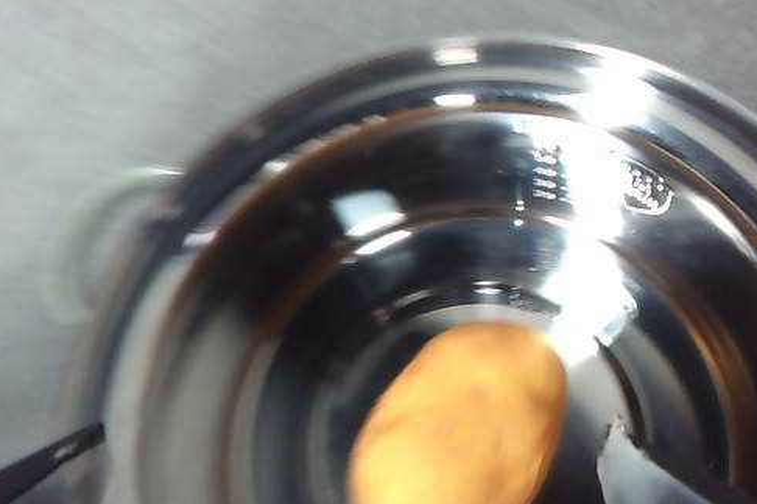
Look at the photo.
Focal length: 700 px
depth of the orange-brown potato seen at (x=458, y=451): 215mm
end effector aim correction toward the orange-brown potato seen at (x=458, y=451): 31mm to the right, then 47mm down
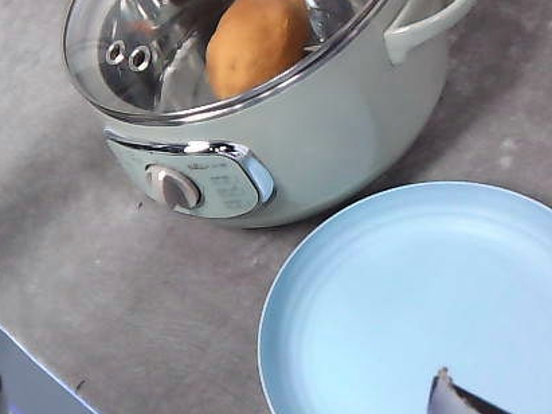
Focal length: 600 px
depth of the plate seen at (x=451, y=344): 356mm
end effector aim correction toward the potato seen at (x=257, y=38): 25mm to the right, then 73mm up
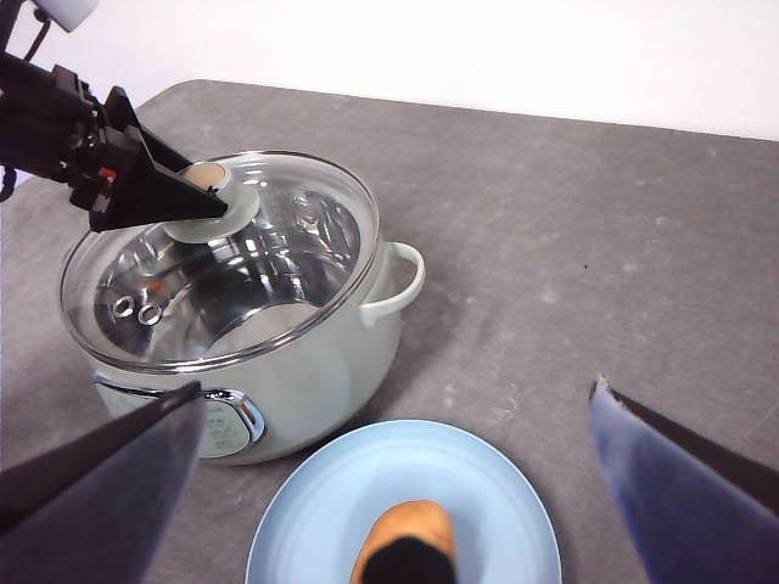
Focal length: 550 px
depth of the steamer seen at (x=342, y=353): 385mm
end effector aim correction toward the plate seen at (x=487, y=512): 62mm to the right, then 212mm down
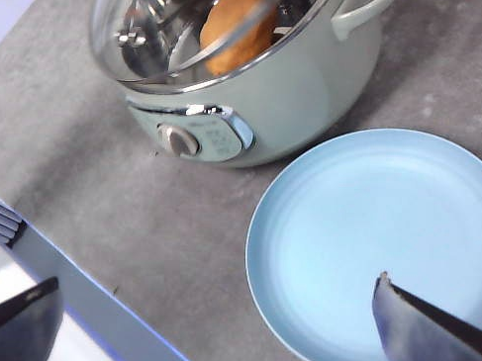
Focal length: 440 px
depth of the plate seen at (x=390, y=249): 350mm
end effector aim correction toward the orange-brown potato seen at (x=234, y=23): 13mm to the right, then 78mm up
